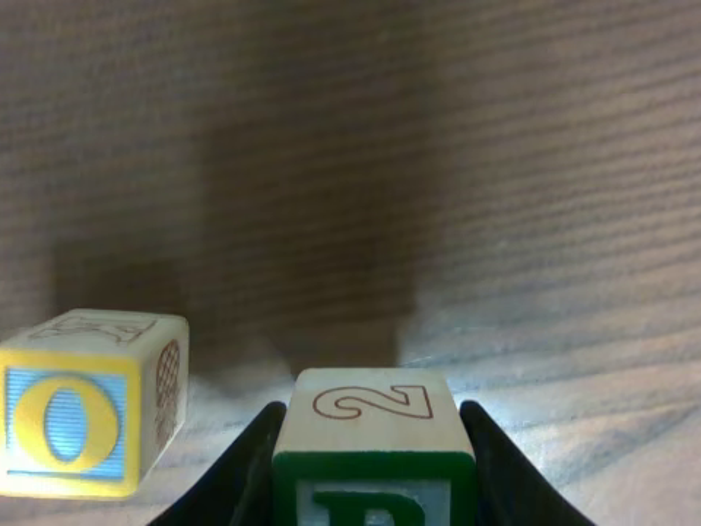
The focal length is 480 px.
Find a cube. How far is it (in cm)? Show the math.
Pixel: (371, 453)
Opposite edges: (275, 447), (470, 447)
Size in pixels = 470 − 275 = 195 px
Real size ≈ 2.9 cm
Distance from the camera = focal length × real size / size in pixels = 480 × 2.9 / 195 = 7.1 cm
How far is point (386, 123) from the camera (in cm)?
11.5
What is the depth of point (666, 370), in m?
0.13
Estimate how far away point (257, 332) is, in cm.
12.1
